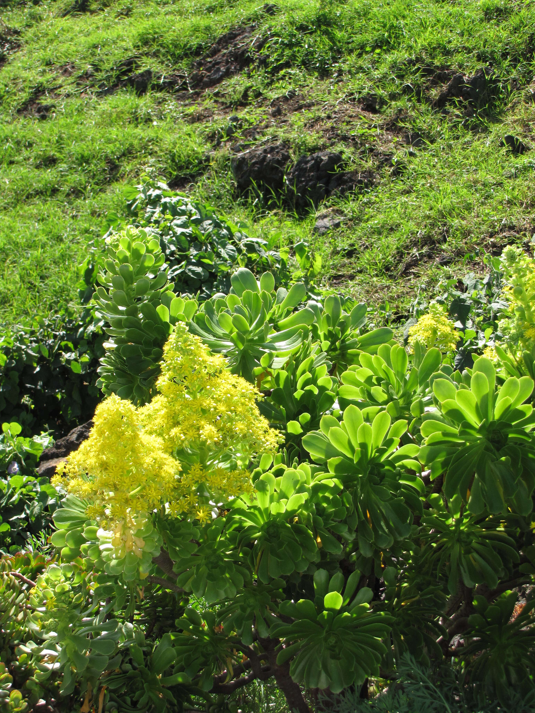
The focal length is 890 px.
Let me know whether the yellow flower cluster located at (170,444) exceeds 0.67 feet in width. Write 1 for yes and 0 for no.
1
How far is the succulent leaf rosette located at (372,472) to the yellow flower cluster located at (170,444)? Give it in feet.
1.0
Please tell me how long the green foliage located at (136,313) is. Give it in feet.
1.0
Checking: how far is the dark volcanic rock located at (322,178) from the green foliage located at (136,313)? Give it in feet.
6.3
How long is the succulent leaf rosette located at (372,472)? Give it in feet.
0.7
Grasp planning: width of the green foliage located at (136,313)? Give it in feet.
0.5
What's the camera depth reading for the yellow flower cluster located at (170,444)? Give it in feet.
4.3
